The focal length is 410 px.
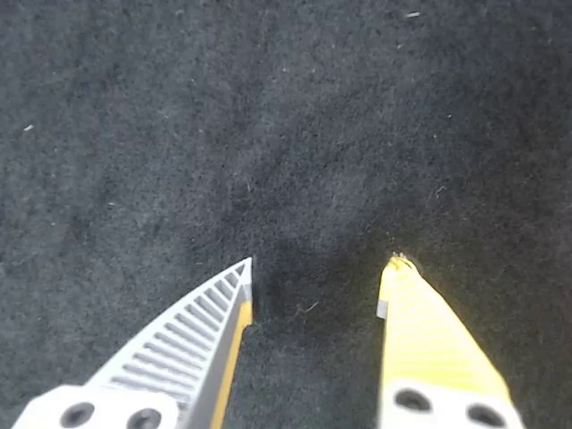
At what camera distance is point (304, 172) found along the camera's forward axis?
0.129 meters

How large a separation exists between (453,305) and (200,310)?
83mm

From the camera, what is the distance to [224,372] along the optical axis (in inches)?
3.80

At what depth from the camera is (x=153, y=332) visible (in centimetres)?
9.4

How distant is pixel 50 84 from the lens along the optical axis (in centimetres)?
12.9

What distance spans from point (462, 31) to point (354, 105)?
38 millimetres

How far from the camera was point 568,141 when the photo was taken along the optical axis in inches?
5.00

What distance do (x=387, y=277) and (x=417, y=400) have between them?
4.4 cm

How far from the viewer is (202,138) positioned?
129mm

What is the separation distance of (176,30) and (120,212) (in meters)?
0.060

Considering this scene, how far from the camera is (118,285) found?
0.446ft

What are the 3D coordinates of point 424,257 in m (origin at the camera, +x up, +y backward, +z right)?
(-0.016, -0.132, 0.048)

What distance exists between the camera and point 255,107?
5.02 inches

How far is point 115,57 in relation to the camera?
0.127 metres

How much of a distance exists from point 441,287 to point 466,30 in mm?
80

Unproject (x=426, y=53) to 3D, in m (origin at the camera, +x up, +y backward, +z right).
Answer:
(0.047, -0.124, 0.046)

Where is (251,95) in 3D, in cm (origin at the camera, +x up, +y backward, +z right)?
(3.6, -12.7, -0.8)

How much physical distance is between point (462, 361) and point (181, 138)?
0.098m
